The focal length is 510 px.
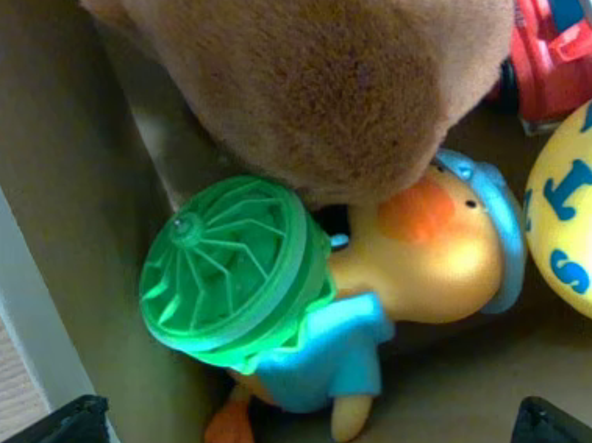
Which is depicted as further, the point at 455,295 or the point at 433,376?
the point at 433,376

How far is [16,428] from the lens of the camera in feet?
0.68

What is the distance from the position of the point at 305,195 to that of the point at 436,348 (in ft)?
0.29

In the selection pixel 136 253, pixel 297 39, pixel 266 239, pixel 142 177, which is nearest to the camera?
pixel 297 39

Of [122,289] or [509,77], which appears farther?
[509,77]

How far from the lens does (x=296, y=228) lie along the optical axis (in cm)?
12.5

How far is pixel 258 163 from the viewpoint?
0.12m

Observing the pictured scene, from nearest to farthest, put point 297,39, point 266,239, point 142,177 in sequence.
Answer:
point 297,39, point 266,239, point 142,177

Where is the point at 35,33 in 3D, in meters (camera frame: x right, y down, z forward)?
(-0.072, -0.052, 0.143)

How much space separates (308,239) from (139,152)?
0.09 metres

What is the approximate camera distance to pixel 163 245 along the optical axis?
0.13 meters

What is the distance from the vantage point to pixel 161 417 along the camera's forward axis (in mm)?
127

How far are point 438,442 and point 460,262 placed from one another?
1.83 inches

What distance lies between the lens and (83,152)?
144 millimetres

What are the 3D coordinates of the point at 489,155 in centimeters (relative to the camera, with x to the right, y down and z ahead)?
(6.8, -2.3, 17.8)

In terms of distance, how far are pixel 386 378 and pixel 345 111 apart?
0.10 m

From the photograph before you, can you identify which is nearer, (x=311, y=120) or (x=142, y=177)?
(x=311, y=120)

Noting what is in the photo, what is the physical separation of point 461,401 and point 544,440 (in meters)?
0.06

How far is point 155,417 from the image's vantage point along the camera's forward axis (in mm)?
125

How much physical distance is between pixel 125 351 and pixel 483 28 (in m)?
0.12

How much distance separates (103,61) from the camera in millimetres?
182

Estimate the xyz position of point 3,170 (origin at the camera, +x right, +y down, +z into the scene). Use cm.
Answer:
(-6.2, -1.1, 10.8)

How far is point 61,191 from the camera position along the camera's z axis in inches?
4.95
